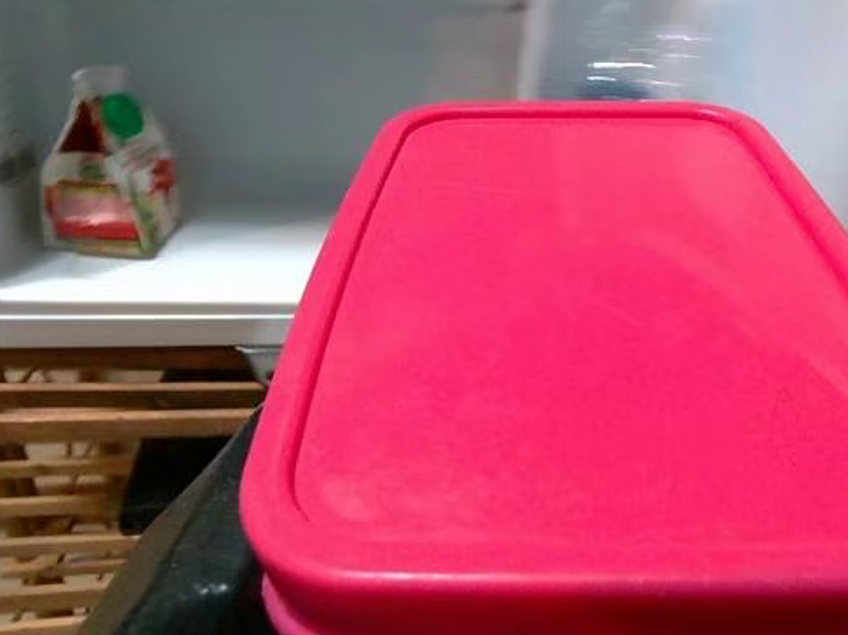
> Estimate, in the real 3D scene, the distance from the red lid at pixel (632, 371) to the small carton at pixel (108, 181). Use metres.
Estimated: 0.495 metres.
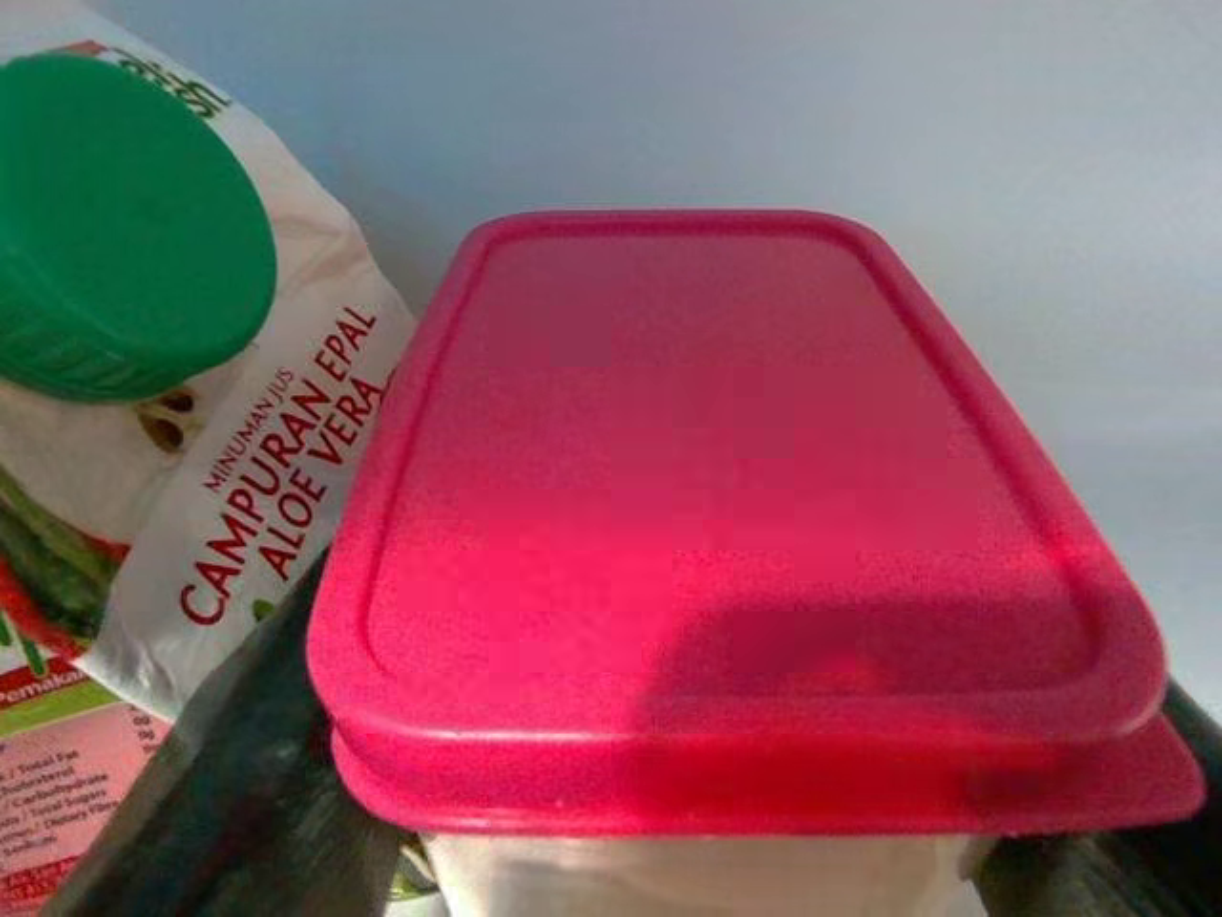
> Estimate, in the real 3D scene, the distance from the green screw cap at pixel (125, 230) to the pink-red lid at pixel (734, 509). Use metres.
Estimated: 0.060 metres.
